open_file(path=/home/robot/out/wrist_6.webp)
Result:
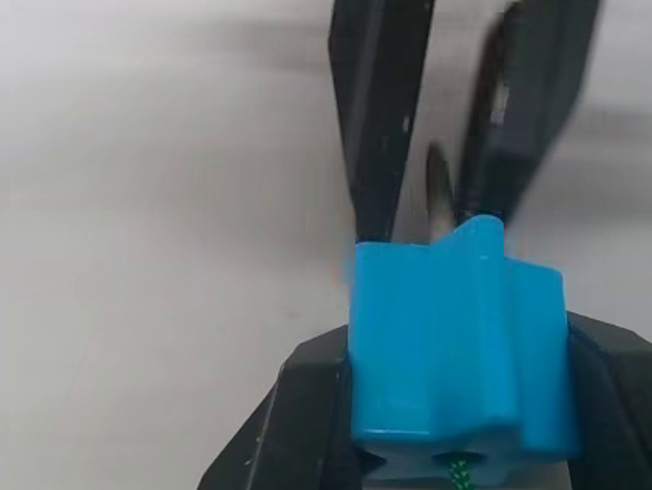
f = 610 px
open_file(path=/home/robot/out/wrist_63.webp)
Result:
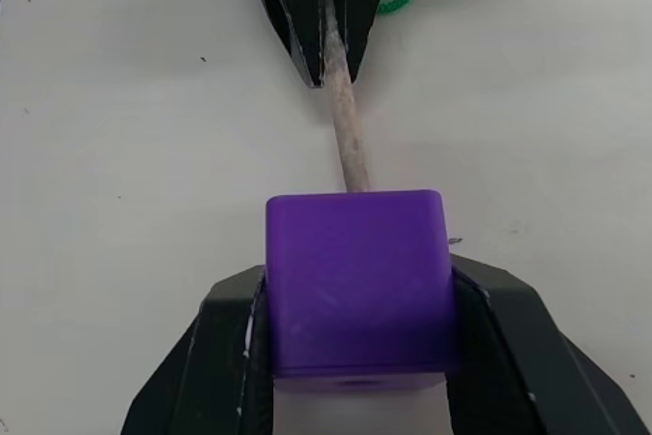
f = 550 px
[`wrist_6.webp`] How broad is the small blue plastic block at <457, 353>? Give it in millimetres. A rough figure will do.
29
